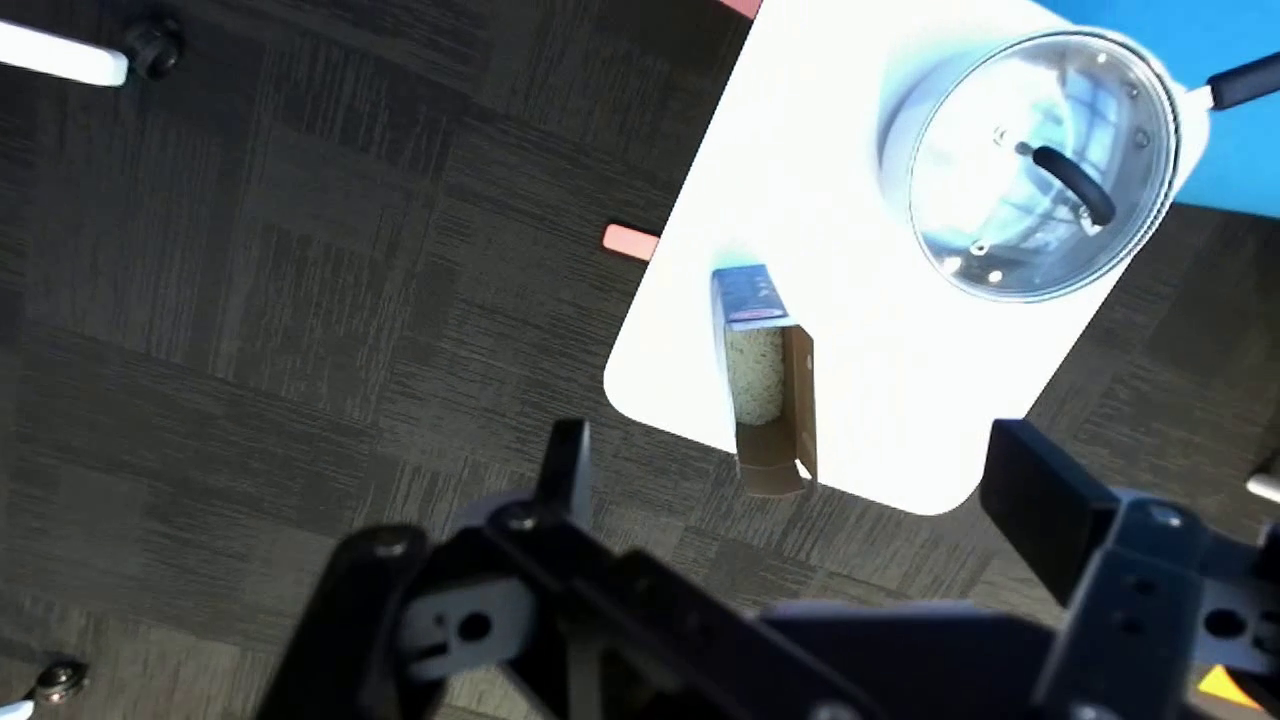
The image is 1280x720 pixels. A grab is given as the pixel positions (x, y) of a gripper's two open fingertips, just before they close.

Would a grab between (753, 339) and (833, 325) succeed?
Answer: No

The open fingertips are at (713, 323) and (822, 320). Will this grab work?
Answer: No

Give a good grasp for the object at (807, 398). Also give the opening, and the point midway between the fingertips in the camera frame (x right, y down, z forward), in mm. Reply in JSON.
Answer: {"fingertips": [[712, 385], [827, 425]], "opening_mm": 84, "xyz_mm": [83, 28, 487]}

